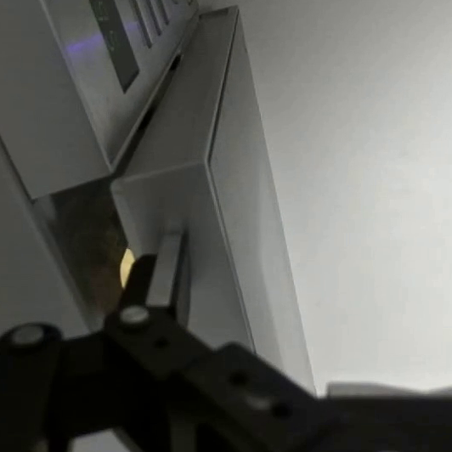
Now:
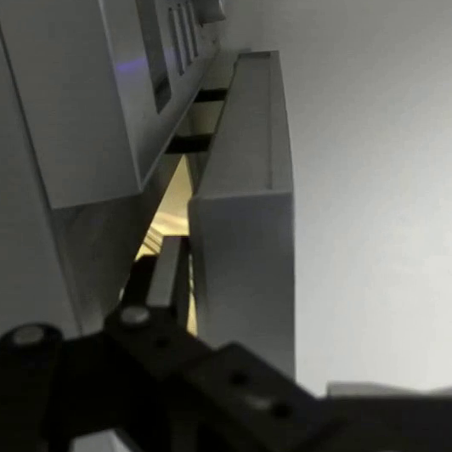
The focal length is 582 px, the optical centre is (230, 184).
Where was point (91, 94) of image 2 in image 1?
[47, 86]
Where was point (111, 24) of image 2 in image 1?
[56, 15]
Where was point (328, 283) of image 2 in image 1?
[337, 225]
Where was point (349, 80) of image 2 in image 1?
[333, 22]
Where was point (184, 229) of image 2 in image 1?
hidden
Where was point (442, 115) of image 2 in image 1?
[431, 45]
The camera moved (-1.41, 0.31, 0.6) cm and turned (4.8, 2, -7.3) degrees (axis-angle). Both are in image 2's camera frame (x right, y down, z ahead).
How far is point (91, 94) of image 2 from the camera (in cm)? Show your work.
In image 1: (47, 86)
Lens distortion: small
Without the rotation = (47, 86) rotated by (-4.8, -2, 7.3) degrees = (38, 111)
Shift in x = 38 - 91 = -53 px
Pixels from centre = 38 - 230 = -192 px
Depth = (focal length · move right - pixels from centre · move ahead) / shift = (582 · (-1.41) - (-192) · 0.6) / (-53) = (-820.62 - (-115.2)) / (-53) = -705.42 / (-53) = 13.3 cm
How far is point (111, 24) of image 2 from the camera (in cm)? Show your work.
In image 1: (56, 15)
Lens distortion: small
Without the rotation = (56, 15) rotated by (-4.8, -2, 7.3) degrees = (57, 44)
Shift in x = 57 - 111 = -54 px
Pixels from centre = 57 - 230 = -173 px
Depth = (focal length · move right - pixels from centre · move ahead) / shift = (582 · (-1.41) - (-173) · 0.6) / (-54) = (-820.62 - (-103.8)) / (-54) = -716.82 / (-54) = 13.3 cm
